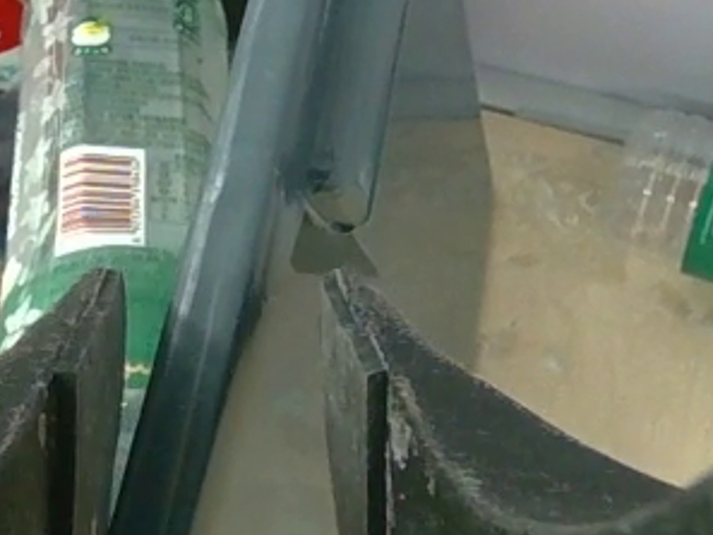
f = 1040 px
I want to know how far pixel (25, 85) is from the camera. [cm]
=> That's 28.7 cm.
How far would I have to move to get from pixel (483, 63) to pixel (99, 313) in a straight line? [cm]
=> Roughly 41.8 cm.
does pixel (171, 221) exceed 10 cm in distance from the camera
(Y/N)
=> Y
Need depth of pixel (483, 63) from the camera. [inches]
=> I'd say 20.2 in.
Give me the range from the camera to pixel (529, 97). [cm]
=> Roughly 50.8 cm.
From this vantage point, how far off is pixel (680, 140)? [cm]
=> 43.9 cm, roughly.
